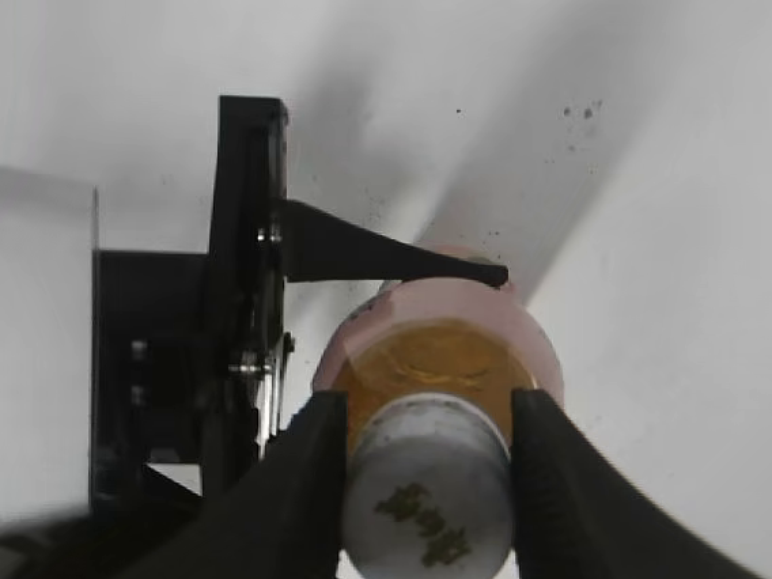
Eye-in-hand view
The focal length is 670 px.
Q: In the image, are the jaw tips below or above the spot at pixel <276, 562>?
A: above
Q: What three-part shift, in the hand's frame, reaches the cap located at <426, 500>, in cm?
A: 0.1 left / 0.0 down / 1.6 back
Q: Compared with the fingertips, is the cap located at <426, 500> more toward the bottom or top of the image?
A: bottom
